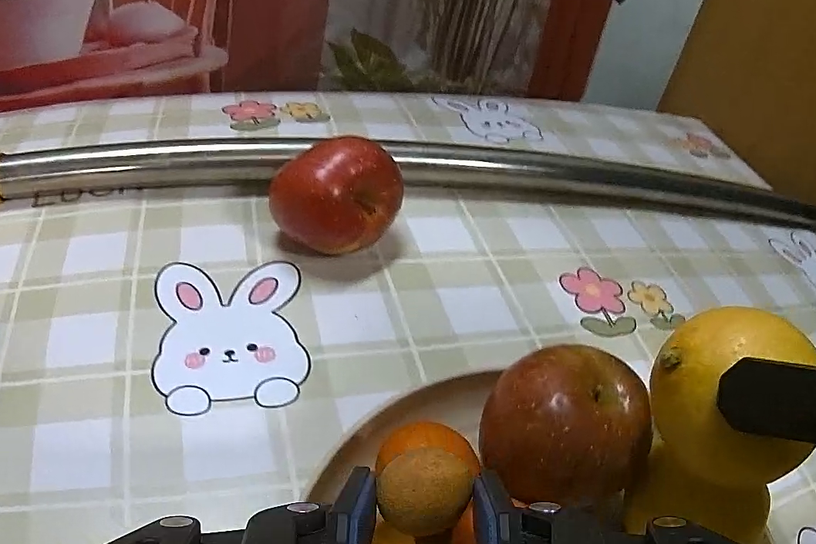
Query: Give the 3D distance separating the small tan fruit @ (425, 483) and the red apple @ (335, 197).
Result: about 15.8cm
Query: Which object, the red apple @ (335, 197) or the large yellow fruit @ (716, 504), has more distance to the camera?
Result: the red apple
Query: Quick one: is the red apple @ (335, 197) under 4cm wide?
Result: no
